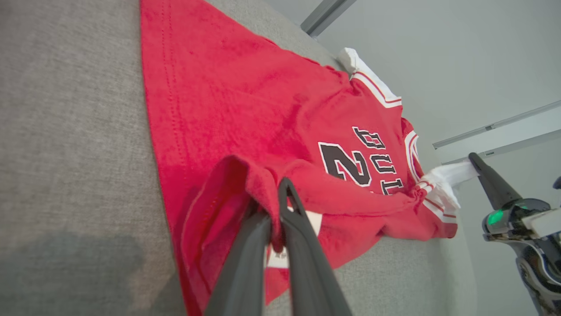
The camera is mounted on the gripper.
1. what is distance of the red fabric at (245, 88) to the camera
(in m)
Around 0.169 m.
2. what is distance of the spot at pixel (109, 177) to the camera
(in m)
Around 0.096 m.
3. what is distance of the spot at pixel (356, 124) to the camera
(in m)
Around 0.269 m.
4. what is distance of the spot at pixel (184, 80) to the camera
(in m)
Around 0.134 m.
5. what is distance of the spot at pixel (101, 230) to the camera
(in m)
Around 0.088 m.
6. what is distance of the spot at pixel (74, 253) to the camera
(in m)
Around 0.081 m.
7. please estimate depth for the spot at pixel (218, 32)
(in m)
It's roughly 0.165 m from the lens.
8. Tell me the distance between the camera and the spot at pixel (196, 235). (in m)
Looks like 0.107 m.
